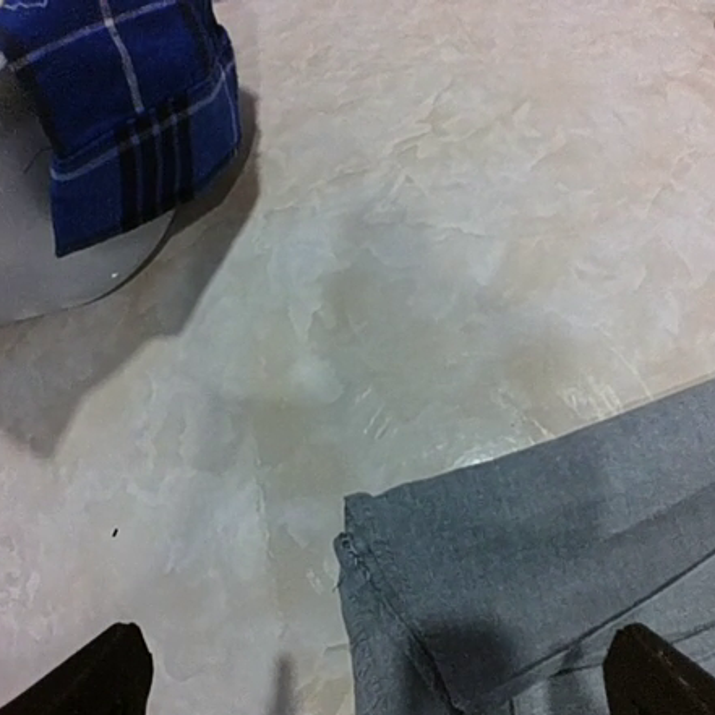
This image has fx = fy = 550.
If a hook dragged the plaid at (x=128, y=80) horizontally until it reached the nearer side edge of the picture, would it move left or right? Left
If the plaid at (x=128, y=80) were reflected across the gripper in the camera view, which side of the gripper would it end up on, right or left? Right
